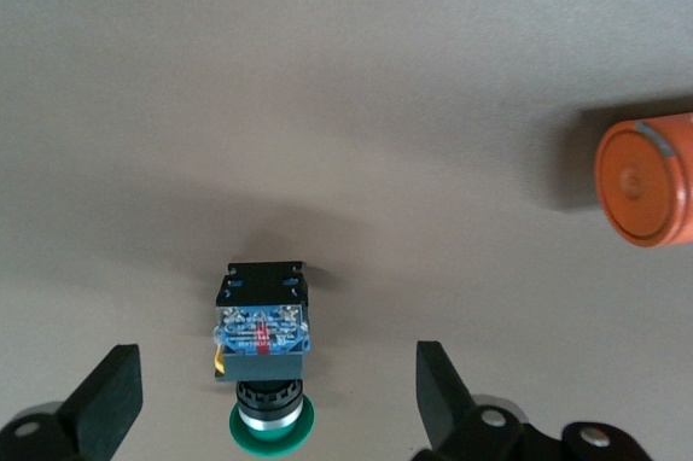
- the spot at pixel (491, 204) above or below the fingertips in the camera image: above
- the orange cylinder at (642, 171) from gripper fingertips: 0.140 metres
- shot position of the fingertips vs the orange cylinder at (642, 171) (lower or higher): lower
